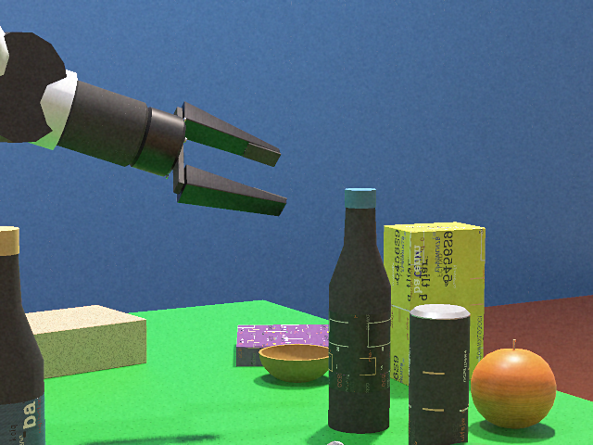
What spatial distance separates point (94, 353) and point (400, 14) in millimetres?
4089

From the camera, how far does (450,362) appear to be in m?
1.072

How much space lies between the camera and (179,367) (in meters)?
1.456

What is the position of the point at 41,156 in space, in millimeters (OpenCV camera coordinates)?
(-944, -245, 4577)

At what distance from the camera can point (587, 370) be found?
4.441 m

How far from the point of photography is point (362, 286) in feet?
3.823

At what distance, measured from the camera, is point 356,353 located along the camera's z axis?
1.171 metres

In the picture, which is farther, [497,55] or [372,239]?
[497,55]

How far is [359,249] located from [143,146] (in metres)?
0.226

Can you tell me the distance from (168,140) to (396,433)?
1.154 feet

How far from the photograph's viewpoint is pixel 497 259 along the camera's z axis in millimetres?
5727

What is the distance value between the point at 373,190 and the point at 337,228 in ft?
13.430

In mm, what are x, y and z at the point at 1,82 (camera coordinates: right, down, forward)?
(-254, -120, 1066)

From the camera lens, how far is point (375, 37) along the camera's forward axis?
17.300 ft

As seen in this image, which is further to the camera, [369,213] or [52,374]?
[52,374]

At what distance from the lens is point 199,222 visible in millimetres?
4933

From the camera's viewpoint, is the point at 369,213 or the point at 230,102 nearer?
the point at 369,213

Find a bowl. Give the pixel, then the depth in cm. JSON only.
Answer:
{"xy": [295, 367], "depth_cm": 135.7}
